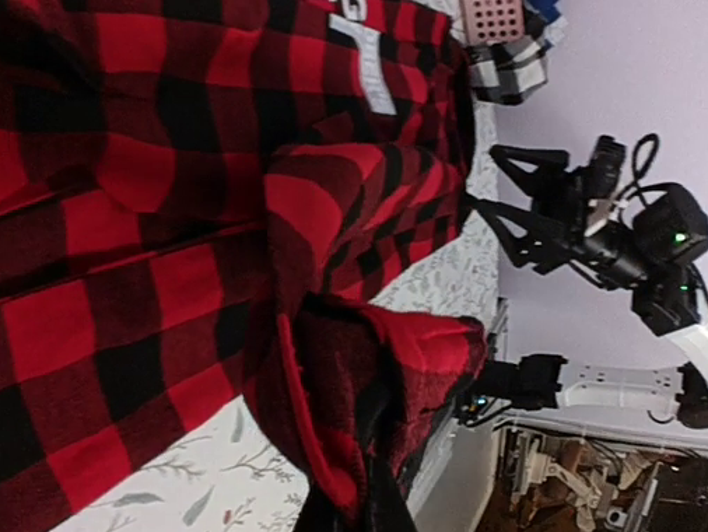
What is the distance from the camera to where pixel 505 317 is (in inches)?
37.11

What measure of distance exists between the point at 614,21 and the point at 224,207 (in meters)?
0.753

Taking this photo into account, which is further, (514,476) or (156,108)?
(514,476)

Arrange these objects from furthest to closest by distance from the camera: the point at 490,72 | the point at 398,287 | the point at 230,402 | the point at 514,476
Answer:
the point at 514,476 → the point at 490,72 → the point at 398,287 → the point at 230,402

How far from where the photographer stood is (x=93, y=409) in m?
0.190

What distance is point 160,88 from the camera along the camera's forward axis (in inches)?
7.62

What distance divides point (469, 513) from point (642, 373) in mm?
509

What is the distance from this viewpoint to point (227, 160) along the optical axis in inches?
9.07

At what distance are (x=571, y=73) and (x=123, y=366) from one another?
800mm

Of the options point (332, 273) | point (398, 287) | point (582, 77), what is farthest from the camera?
point (582, 77)

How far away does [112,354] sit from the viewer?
0.196 metres

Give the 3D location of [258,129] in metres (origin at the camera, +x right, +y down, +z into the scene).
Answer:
(-0.054, -0.077, 0.258)

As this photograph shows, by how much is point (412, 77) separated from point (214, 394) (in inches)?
12.11

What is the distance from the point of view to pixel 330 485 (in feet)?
0.262

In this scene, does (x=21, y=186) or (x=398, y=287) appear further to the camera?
(x=398, y=287)

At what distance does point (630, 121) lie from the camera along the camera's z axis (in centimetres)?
69.4

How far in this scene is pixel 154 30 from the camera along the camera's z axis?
0.184m

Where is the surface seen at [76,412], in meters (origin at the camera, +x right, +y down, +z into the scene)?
(-0.123, 0.067, 0.182)

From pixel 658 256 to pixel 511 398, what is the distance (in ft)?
1.283

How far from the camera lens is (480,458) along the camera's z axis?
925mm

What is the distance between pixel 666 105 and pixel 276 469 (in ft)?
2.571

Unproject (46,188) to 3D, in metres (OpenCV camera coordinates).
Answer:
(-0.124, -0.029, 0.163)

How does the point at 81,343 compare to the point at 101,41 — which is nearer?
the point at 101,41
